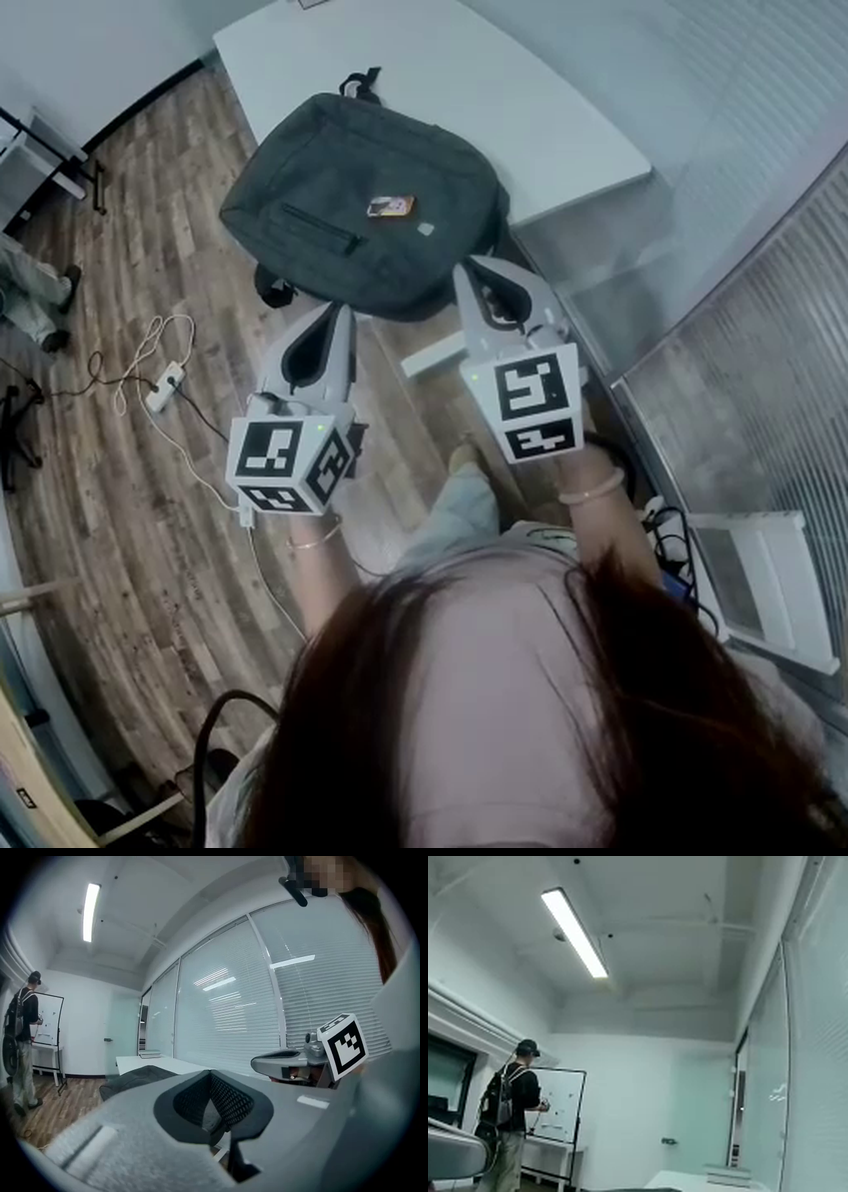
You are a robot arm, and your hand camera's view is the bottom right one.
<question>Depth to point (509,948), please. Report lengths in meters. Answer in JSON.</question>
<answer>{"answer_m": 3.369}</answer>
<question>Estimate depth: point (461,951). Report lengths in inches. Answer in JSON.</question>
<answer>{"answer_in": 103.0}</answer>
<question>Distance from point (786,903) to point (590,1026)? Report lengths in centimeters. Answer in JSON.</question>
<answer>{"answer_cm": 331.3}</answer>
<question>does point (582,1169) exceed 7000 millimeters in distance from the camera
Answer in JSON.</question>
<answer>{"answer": false}</answer>
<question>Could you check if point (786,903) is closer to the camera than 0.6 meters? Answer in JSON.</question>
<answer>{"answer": false}</answer>
